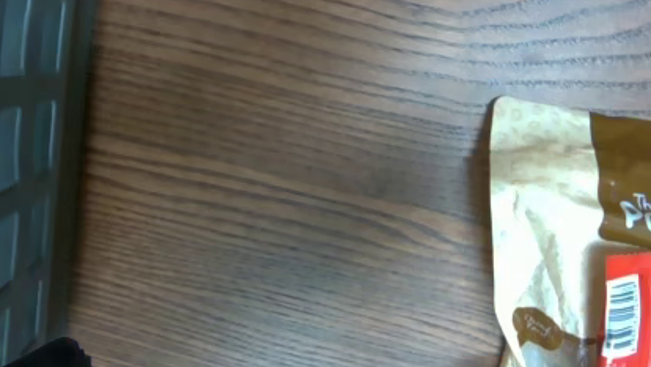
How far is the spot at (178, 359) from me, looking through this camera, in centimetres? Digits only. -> 27.1
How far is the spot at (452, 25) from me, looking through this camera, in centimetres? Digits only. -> 22.4
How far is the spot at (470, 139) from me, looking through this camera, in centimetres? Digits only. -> 23.3
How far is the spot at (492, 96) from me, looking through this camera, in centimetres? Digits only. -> 22.8
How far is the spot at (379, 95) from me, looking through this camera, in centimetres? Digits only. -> 23.4
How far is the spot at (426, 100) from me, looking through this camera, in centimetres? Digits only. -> 23.2
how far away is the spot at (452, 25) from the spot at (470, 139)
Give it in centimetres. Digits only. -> 5.2
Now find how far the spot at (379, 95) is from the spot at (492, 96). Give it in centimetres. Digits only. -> 5.2
